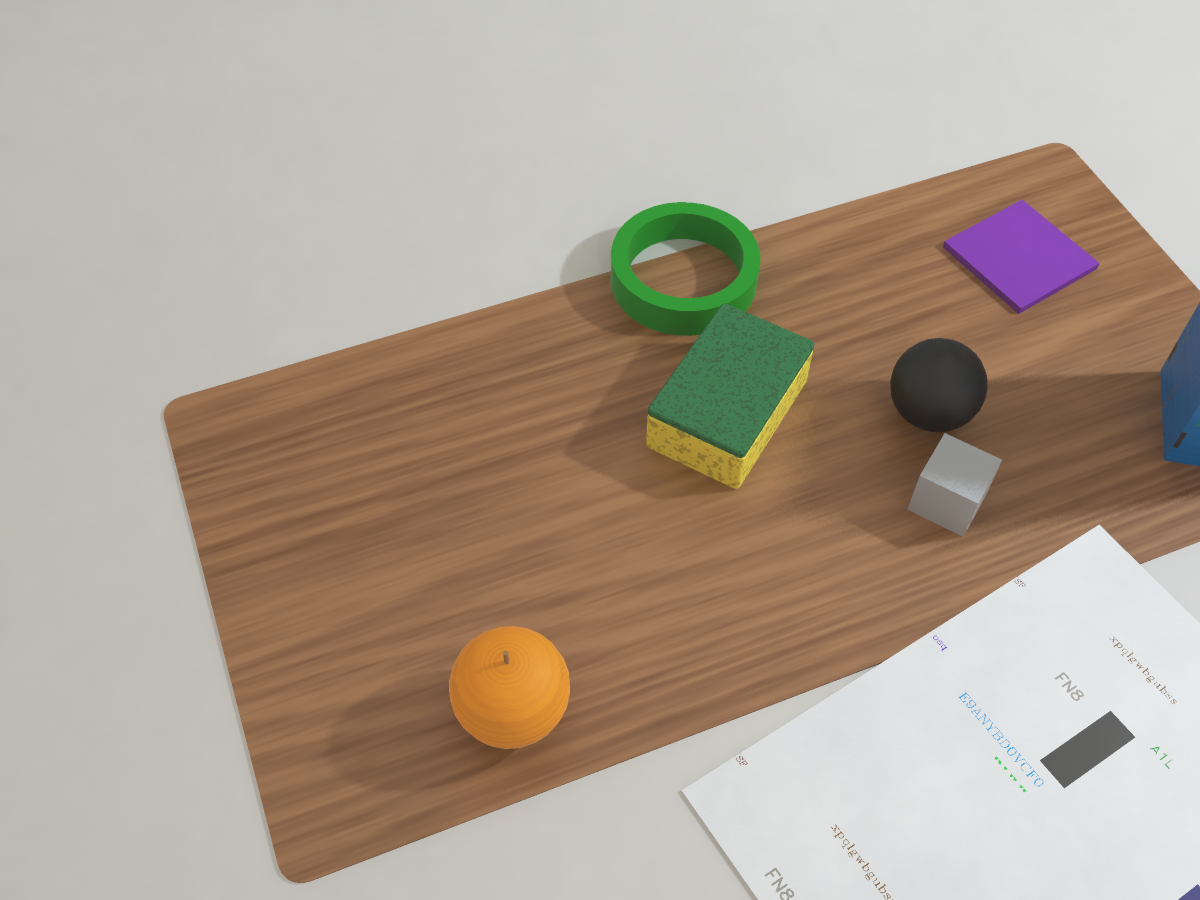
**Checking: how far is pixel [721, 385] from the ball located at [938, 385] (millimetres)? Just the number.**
125

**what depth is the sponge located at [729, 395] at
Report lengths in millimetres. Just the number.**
757

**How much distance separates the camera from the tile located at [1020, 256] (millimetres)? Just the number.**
868

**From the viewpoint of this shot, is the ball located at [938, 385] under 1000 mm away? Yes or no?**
yes

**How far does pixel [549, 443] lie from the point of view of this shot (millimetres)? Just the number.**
784

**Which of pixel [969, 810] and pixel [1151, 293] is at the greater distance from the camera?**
pixel [1151, 293]

